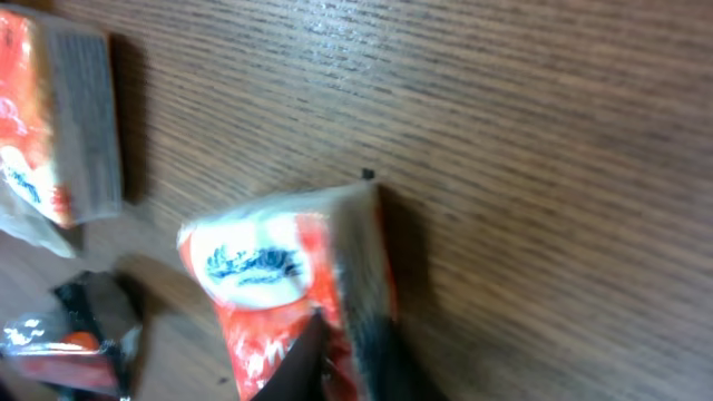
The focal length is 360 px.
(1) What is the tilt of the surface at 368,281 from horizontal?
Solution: about 90°
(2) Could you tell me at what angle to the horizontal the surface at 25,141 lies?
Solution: about 7°
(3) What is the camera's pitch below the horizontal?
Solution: about 57°
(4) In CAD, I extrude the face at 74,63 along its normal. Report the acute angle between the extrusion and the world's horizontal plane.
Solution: about 1°
